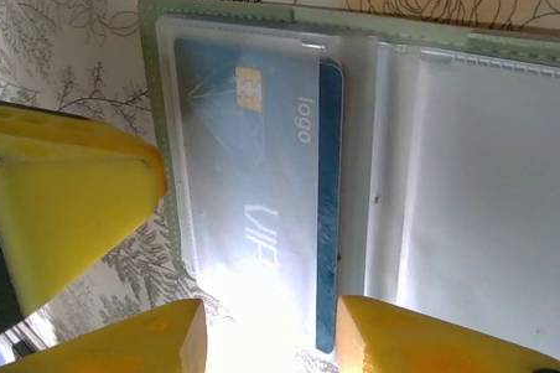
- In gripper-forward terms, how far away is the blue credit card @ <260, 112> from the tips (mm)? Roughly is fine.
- 43 millimetres.
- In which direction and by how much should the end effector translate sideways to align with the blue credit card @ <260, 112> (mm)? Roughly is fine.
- Left 2 millimetres.
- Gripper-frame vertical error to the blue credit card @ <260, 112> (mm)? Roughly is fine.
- Up 26 millimetres.
